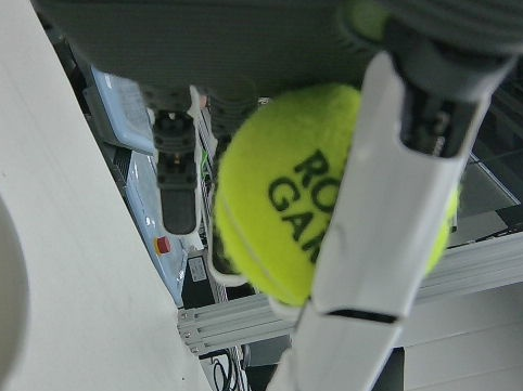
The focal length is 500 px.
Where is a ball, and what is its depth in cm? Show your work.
Location: (283, 160)
Edges: (250, 280), (303, 89)
Span in pixels = √((303 - 250)² + (280 - 89)²) = 198 px
True span ≈ 4.0 cm
Distance from the camera = focal length × true span / span in pixels = 500 × 4.0 / 198 = 10.1 cm
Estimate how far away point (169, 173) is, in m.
0.18
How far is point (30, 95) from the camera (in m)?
0.42
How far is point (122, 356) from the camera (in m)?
0.48
